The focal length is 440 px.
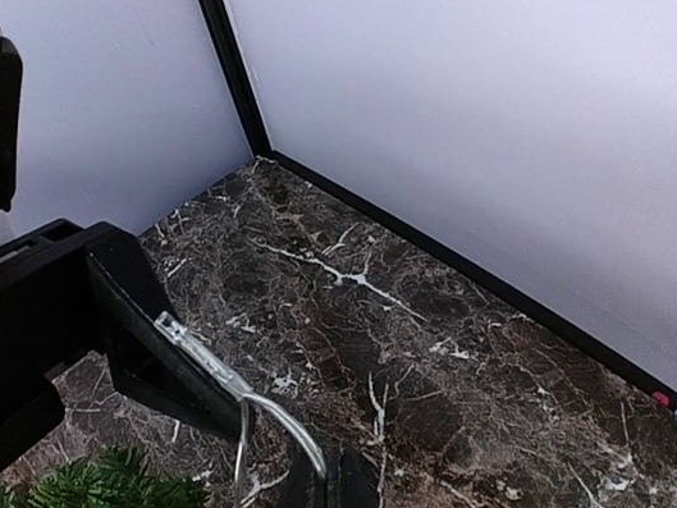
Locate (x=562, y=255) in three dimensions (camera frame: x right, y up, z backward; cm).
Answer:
(23.5, -0.2, -42.1)

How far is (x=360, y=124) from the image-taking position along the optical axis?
1.852 feet

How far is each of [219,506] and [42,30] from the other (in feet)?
2.141

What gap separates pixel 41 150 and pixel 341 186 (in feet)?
1.595

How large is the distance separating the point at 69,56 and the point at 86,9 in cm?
7.5

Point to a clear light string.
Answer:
(261,402)

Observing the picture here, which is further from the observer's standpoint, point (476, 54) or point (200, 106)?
point (200, 106)

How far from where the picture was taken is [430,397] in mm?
424

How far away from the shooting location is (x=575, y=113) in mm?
317

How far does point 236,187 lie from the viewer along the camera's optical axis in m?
0.729

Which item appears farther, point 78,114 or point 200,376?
point 78,114

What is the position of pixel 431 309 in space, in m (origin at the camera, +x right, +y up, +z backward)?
(0.108, -0.063, -0.496)

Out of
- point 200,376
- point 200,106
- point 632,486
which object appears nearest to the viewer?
point 200,376

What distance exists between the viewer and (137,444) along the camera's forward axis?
0.433m

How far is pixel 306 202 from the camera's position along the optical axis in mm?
665

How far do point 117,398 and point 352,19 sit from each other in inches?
20.97

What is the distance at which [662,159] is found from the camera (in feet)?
0.901

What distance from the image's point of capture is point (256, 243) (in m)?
0.623
